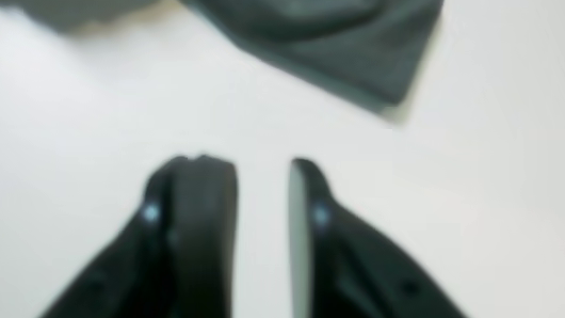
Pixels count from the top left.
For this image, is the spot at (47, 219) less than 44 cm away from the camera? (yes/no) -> yes
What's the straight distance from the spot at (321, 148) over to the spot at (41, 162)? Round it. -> approx. 13 cm
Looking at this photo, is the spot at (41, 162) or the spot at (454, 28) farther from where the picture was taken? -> the spot at (454, 28)
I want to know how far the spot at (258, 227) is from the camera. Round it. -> approx. 27 cm
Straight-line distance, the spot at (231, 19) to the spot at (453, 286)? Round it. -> approx. 17 cm
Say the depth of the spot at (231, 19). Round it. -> approx. 29 cm
